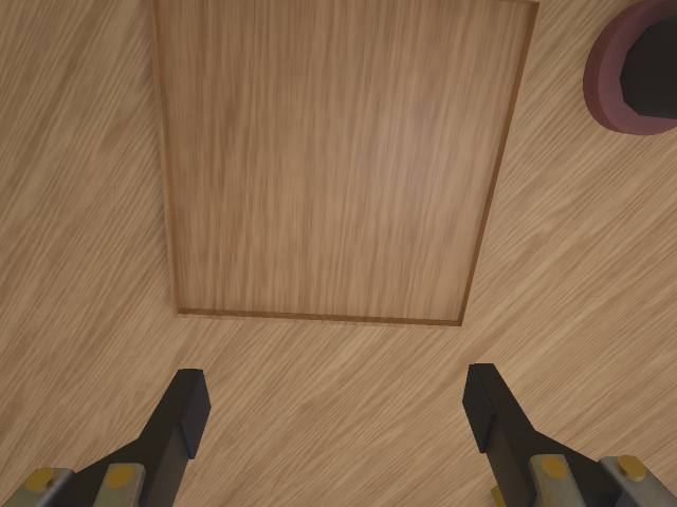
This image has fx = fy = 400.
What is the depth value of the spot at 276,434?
~40.6 cm.
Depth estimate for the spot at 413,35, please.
~27.1 cm.
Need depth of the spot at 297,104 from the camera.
~28.3 cm.
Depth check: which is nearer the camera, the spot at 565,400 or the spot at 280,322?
The spot at 280,322.
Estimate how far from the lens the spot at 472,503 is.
~46.4 cm.
